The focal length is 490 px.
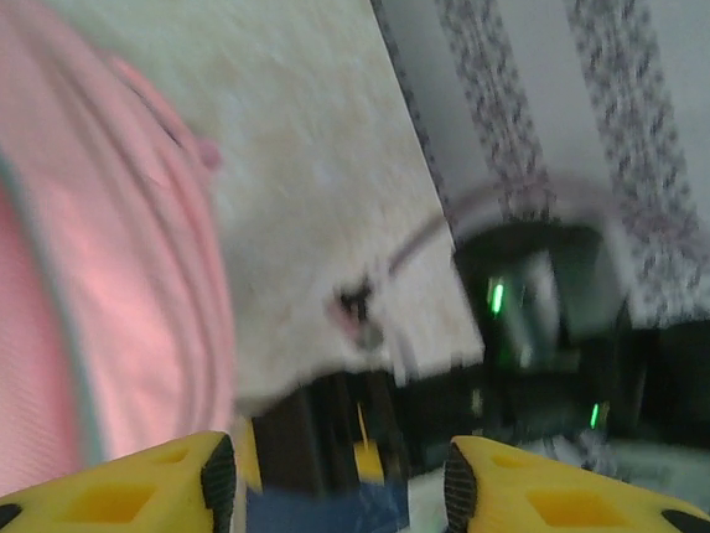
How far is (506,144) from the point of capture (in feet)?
2.00

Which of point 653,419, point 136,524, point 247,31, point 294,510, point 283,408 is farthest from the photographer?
point 247,31

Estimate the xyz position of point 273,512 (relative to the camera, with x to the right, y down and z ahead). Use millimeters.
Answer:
(-59, 177, 341)

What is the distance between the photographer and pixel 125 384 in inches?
11.10

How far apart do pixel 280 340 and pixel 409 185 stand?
0.858 ft

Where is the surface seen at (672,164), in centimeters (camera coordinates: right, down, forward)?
(33.2, -10.7, 52.2)

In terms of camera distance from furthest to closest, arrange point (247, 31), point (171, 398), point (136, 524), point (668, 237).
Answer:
point (668, 237) → point (247, 31) → point (171, 398) → point (136, 524)

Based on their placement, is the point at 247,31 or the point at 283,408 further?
the point at 247,31

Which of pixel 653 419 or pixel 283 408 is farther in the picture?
pixel 283 408

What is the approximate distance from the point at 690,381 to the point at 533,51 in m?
0.45

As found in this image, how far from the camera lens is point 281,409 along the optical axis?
9.80 inches

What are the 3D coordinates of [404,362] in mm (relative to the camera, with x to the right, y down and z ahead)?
(50, 99, 500)

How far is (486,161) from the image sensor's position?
63.2 centimetres

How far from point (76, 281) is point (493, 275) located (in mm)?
222

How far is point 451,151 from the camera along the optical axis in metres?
0.65

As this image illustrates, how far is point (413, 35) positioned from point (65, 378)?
1.828 feet

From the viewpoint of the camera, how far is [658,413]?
212 millimetres

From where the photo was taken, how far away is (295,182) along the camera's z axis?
425mm

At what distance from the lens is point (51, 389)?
252 millimetres

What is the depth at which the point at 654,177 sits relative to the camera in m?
0.54

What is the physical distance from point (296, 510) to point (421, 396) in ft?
0.52

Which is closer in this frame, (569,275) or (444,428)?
(569,275)

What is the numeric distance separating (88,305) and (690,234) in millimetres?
581
